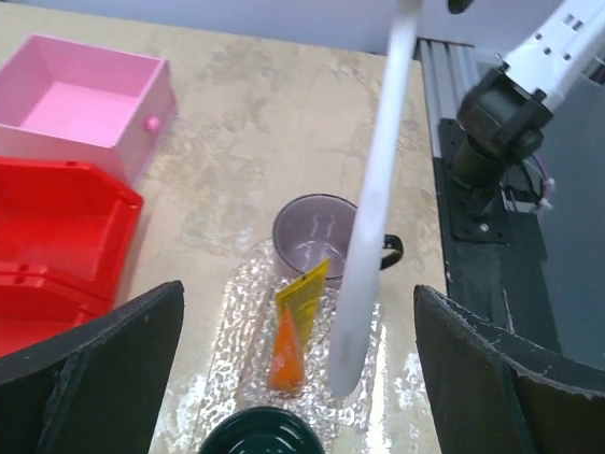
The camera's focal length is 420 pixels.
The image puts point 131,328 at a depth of 4.2 inches.
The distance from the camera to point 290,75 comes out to 24.5 inches.
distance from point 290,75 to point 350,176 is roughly 8.0 inches
